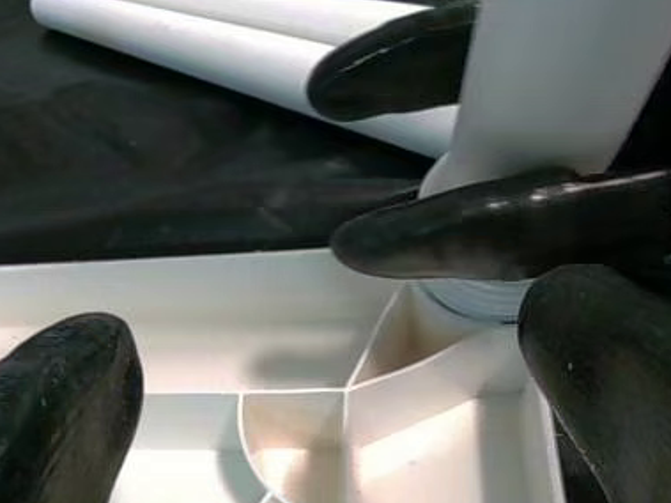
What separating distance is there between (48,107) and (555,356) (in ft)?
0.905

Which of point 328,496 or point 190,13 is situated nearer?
point 328,496

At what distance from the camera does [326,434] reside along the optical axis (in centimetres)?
19.9

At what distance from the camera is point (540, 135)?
153 millimetres

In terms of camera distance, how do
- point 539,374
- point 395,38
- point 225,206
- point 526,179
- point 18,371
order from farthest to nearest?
point 225,206 > point 395,38 > point 526,179 > point 539,374 > point 18,371

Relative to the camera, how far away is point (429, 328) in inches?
8.22

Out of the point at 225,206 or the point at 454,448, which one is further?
the point at 225,206

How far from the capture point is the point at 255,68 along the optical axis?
305 millimetres

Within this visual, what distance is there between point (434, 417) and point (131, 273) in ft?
0.319

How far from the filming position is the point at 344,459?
194 mm

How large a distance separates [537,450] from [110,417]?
137 mm

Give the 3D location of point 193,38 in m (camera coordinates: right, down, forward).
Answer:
(-0.065, -0.098, 0.322)

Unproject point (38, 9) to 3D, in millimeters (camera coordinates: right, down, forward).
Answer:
(-160, -130, 367)

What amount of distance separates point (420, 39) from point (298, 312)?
0.087 m

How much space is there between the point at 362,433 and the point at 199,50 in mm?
199

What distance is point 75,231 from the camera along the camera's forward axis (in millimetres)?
258

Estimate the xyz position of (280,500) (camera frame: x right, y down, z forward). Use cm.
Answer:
(-1.4, 6.4, 18.2)

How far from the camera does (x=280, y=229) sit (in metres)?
0.254

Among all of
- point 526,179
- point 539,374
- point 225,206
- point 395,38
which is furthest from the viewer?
point 225,206

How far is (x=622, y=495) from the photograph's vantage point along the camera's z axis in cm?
8.6

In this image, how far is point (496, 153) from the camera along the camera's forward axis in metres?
0.162

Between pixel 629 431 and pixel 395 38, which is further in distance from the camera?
pixel 395 38

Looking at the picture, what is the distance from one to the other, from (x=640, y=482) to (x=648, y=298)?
0.068 feet
